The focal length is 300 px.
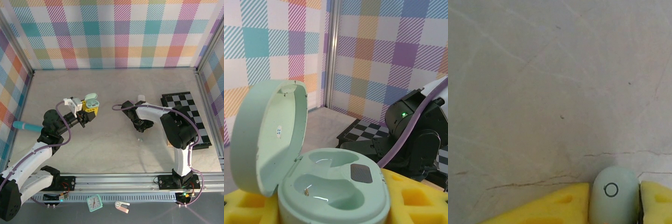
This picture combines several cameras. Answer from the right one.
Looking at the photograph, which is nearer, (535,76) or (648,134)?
(535,76)

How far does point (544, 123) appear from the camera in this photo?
0.083 metres

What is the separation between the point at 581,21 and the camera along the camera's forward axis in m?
0.075

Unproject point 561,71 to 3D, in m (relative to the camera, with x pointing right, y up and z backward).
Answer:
(0.001, 0.011, -0.079)

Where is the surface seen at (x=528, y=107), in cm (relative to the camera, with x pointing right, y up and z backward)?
(-0.8, 0.1, -8.0)

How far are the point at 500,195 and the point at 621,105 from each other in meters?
0.043

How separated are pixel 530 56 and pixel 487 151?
0.088 ft

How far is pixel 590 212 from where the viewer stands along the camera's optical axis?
8.7 cm

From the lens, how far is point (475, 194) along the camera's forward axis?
0.084m

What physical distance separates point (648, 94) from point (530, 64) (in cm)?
3.9

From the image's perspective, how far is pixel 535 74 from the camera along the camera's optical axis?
0.077m

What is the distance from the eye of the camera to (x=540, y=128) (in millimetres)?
83

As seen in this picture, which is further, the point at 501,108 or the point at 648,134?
the point at 648,134

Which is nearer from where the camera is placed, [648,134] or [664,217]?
[664,217]

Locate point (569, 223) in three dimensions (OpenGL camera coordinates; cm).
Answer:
(0.2, -2.5, -6.9)

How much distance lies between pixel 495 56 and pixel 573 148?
1.40 inches

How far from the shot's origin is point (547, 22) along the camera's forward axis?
0.237 feet

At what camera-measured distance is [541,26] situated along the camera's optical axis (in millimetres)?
72

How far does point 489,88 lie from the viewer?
74 mm

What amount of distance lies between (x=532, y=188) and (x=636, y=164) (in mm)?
36

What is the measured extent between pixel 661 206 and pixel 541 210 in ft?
0.097
